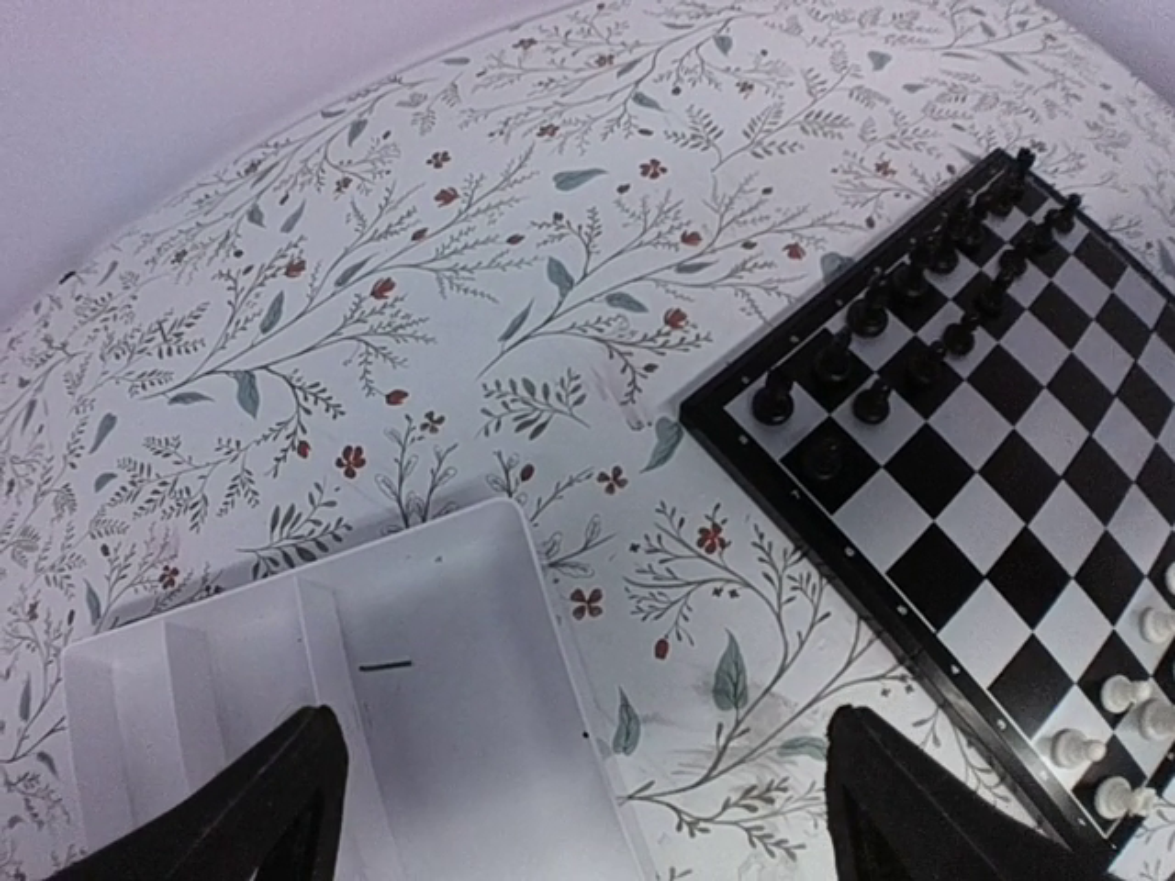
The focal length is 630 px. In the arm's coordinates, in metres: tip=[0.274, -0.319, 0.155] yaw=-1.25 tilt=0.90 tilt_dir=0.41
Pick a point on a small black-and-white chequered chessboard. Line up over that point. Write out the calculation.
Small black-and-white chequered chessboard: pixel (994, 522)
Where the gripper would land: (630, 726)
Offset right in the picture ≈ 0.156 m
Offset up in the picture ≈ 0.066 m
Picture right, in the arm's axes = (cos(yaw), sin(yaw)) = (cos(-1.25), sin(-1.25)) = (0.315, -0.949)
Picture up, in the arm's axes = (-sin(yaw), cos(yaw)) = (0.949, 0.315)
Move = offset right × picture right + offset up × picture up = 0.156 × (0.315, -0.949) + 0.066 × (0.949, 0.315) = (0.112, -0.127) m
New position = tip + move = (0.274, -0.319) + (0.112, -0.127) = (0.386, -0.446) m
Length of the move = √(0.112² + (-0.127)²) = 0.169 m
Lined up to begin with (within 0.02 m)? 0.169 ≥ 0.02, so no
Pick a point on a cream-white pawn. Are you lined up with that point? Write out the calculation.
Cream-white pawn: pixel (1074, 751)
Where the gripper would land: (630, 726)
Offset right in the picture ≈ 0.177 m
Offset up in the picture ≈ -0.034 m
Picture right, in the arm's axes = (cos(yaw), sin(yaw)) = (cos(-1.25), sin(-1.25)) = (0.315, -0.949)
Picture up, in the arm's axes = (-sin(yaw), cos(yaw)) = (0.949, 0.315)
Move = offset right × picture right + offset up × picture up = 0.177 × (0.315, -0.949) + (-0.034) × (0.949, 0.315) = (0.023, -0.179) m
New position = tip + move = (0.274, -0.319) + (0.023, -0.179) = (0.297, -0.498) m
Length of the move = √(0.023² + (-0.179)²) = 0.180 m
Lined up (within 0.02 m)? 0.180 ≥ 0.02, so no
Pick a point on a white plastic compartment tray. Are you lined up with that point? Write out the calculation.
White plastic compartment tray: pixel (474, 779)
Where the gripper would land: (630, 726)
Offset right in the picture ≈ -0.063 m
Offset up in the picture ≈ -0.023 m
Picture right, in the arm's axes = (cos(yaw), sin(yaw)) = (cos(-1.25), sin(-1.25)) = (0.315, -0.949)
Picture up, in the arm's axes = (-sin(yaw), cos(yaw)) = (0.949, 0.315)
Move = offset right × picture right + offset up × picture up = -0.063 × (0.315, -0.949) + (-0.023) × (0.949, 0.315) = (-0.042, 0.053) m
New position = tip + move = (0.274, -0.319) + (-0.042, 0.053) = (0.232, -0.266) m
Length of the move = √((-0.042)² + 0.053²) = 0.068 m
Lined up (within 0.02 m)? 0.068 ≥ 0.02, so no
